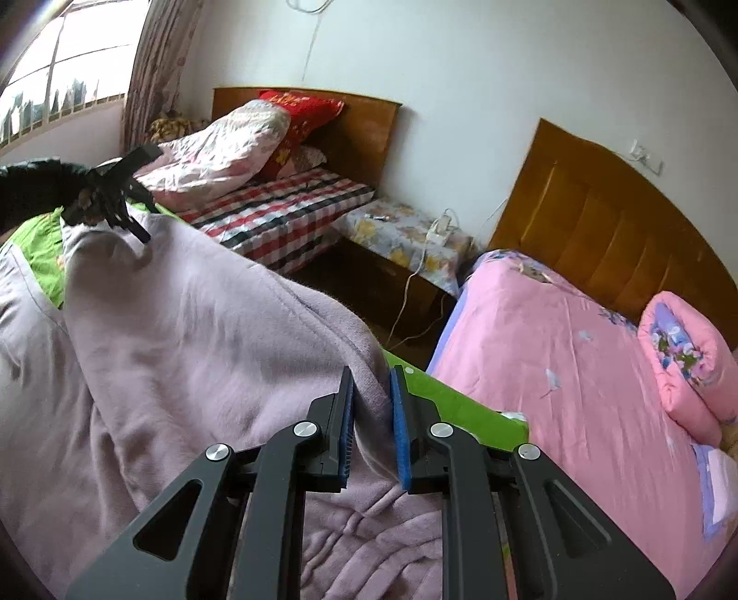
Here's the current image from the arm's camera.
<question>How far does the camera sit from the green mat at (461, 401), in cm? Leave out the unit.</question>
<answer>30.6</answer>
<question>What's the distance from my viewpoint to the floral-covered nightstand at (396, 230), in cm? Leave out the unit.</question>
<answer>108.6</answer>
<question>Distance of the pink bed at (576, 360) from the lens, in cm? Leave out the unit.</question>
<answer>57.7</answer>
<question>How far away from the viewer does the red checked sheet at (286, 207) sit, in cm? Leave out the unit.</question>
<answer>98.4</answer>
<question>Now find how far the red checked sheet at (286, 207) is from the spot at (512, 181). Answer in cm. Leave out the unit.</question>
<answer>95.8</answer>
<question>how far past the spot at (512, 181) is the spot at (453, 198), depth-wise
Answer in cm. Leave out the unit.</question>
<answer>16.9</answer>
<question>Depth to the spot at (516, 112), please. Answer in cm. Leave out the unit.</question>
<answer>89.4</answer>
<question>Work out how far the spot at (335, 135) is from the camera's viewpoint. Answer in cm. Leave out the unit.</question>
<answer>128.5</answer>
